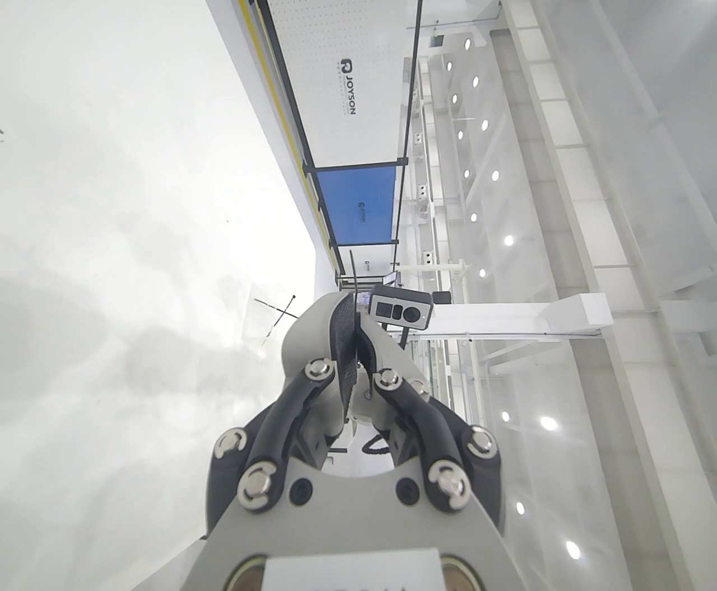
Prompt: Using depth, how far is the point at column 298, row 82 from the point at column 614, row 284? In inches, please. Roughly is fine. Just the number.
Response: 160

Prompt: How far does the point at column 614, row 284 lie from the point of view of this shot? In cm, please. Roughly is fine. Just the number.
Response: 305

